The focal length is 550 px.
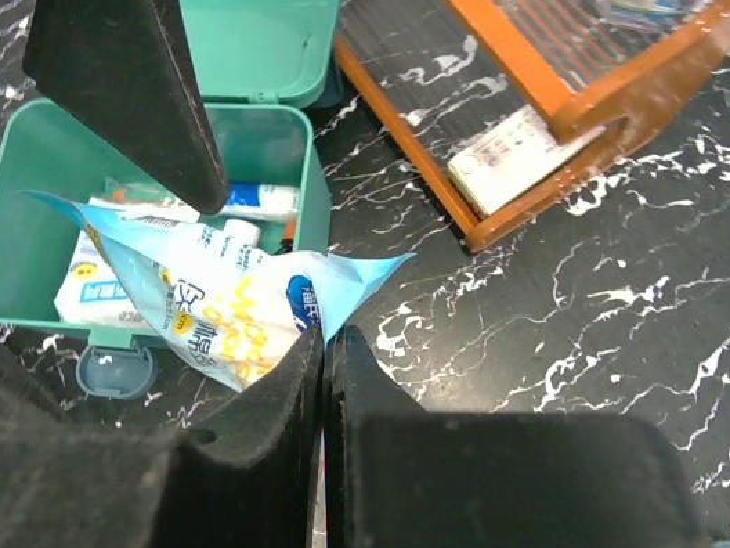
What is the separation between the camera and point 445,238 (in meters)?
0.45

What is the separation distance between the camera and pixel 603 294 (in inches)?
16.80

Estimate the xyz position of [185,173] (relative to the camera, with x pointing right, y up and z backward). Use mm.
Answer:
(-60, 34, -181)

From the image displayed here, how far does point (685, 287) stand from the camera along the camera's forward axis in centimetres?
42.3

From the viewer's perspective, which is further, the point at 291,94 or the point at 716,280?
the point at 716,280

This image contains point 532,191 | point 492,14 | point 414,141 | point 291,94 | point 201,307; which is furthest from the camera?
point 414,141

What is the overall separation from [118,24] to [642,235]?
0.41 metres

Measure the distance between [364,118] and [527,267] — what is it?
0.19 meters

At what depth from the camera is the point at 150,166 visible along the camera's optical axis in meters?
0.18

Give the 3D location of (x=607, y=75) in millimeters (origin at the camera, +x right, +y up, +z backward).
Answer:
(126, 103, -281)

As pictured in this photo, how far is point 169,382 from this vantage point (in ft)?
1.44

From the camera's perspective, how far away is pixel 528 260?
1.439 feet

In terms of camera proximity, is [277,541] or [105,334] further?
[105,334]

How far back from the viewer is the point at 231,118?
0.37m

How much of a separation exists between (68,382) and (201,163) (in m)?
0.35

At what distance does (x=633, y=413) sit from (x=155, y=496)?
0.43 meters

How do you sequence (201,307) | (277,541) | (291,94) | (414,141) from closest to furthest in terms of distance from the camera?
(277,541) → (201,307) → (291,94) → (414,141)

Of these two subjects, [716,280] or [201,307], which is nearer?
[201,307]

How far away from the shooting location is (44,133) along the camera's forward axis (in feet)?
1.28

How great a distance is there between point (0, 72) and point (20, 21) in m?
0.06

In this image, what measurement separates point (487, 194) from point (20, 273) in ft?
1.13

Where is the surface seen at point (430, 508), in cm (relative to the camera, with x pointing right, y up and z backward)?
(0.4, -1.4, -3.2)

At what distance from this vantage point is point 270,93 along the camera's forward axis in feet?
1.15
